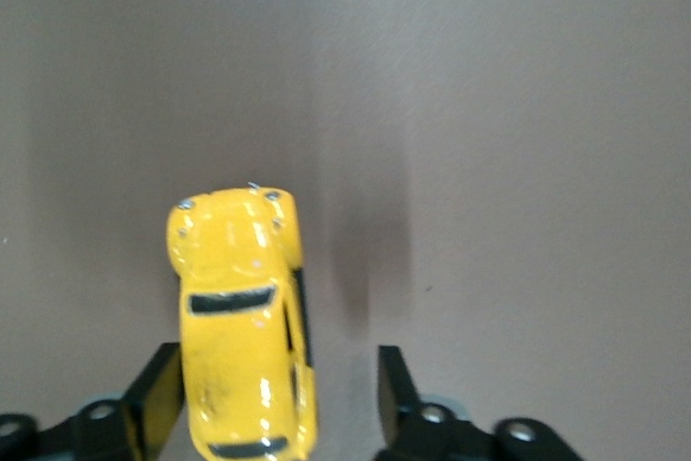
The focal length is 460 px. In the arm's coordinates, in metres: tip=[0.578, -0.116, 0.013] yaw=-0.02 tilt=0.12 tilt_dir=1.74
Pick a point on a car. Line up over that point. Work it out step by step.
Car: pixel (238, 321)
Where the gripper would land: (283, 365)
Gap right in the picture ≈ -0.009 m
Gap up in the picture ≈ 0.025 m
Picture right, in the arm's axes = (cos(yaw), sin(yaw)) = (cos(-0.02), sin(-0.02)) = (1.000, -0.020)
Picture up, in the arm's axes = (-sin(yaw), cos(yaw)) = (0.020, 1.000)
Move = gap right · picture right + gap up · picture up = -0.009 · (1.000, -0.020) + 0.025 · (0.020, 1.000) = (-0.008, 0.025) m
New position = tip + move = (0.578, -0.116) + (-0.008, 0.025) = (0.570, -0.091) m
Length of the move = √((-0.008)² + 0.025²) = 0.026 m
Lined up before the move (within 0.02 m)? 0.026 ≥ 0.02, so no
